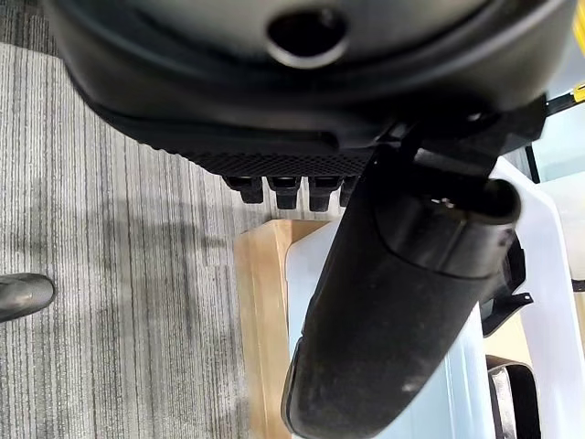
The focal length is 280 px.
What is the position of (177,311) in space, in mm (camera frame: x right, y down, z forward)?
(-238, 151, 516)

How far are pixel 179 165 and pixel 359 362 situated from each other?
58.4 centimetres

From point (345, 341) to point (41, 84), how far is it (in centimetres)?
65.8

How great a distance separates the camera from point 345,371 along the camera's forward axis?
7.1cm

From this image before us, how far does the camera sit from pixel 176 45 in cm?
4.6

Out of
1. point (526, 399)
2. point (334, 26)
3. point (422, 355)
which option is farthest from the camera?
point (526, 399)

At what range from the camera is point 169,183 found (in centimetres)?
54.5

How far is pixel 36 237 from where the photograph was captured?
42.8 cm

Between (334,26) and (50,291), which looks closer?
(334,26)

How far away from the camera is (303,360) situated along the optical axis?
0.077m

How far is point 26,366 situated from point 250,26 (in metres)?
0.581

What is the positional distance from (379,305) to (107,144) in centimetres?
60.0

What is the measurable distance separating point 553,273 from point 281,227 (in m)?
0.483

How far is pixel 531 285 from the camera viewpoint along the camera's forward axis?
1.641 ft

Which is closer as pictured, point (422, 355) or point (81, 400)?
point (422, 355)

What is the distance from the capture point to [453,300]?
60 mm

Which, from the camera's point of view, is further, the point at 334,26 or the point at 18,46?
the point at 18,46

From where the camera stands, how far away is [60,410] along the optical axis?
0.410 m

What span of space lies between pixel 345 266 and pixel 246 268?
21.43 inches

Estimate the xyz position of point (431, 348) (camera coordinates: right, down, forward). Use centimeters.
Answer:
(3.0, 2.8, 6.6)

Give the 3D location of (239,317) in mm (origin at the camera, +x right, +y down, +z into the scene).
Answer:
(-139, 182, 577)

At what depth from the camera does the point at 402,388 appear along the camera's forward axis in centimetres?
7.1

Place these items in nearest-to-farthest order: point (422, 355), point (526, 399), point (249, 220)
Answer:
1. point (422, 355)
2. point (526, 399)
3. point (249, 220)
